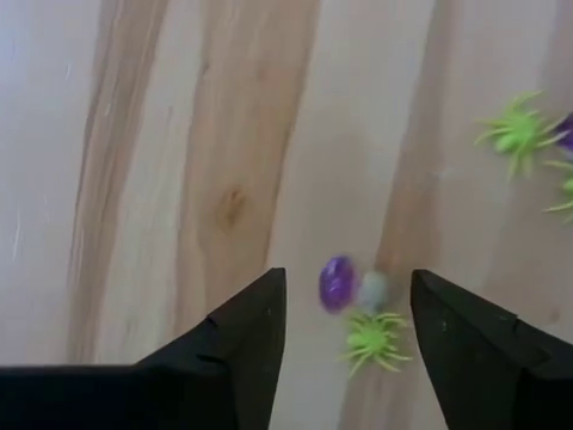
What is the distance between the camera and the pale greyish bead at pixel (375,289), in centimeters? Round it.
16 cm
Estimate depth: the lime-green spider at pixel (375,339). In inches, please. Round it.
6 in
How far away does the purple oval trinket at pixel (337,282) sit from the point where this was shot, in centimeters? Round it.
16 cm
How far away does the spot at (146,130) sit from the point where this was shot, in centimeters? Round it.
16 cm
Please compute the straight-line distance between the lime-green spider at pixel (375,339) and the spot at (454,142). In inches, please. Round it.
3 in
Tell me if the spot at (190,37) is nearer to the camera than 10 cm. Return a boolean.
false
